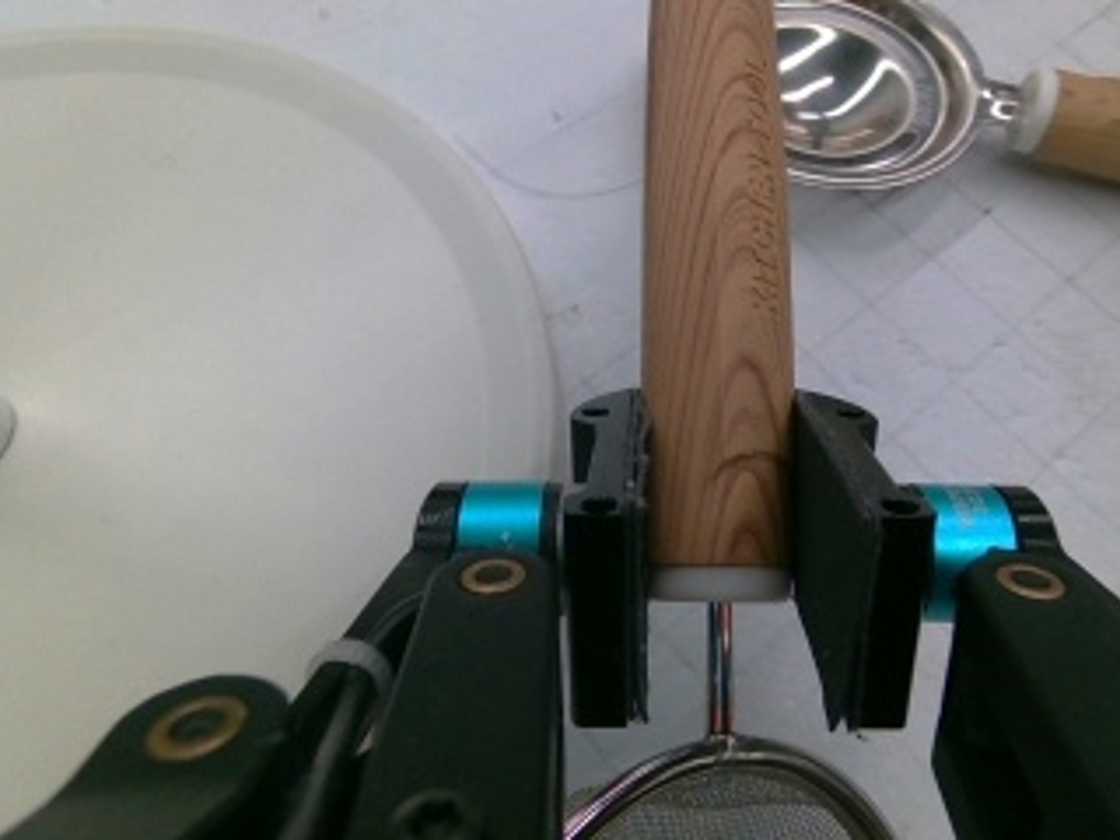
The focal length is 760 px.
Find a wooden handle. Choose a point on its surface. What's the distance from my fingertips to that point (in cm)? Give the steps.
Where the fingertips would meet: pixel (714, 461), depth ~ 11.2 cm
Wooden handle: pixel (719, 316), depth ~ 8.3 cm
Ahead = object depth - fingertip depth = 8.3 - 11.2 = -2.9 cm
Right of the fingertips ~ -0.2 cm
Down from the fingertips ~ -1.8 cm
Distance = sqrt(ahead**2 + right**2 + down**2) = sqrt((-2.9)**2 + (-0.2)**2 + (-1.8)**2) = 3.4 cm
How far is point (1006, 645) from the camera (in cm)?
6.0
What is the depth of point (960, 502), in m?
0.07
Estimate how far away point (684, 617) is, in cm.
12.4
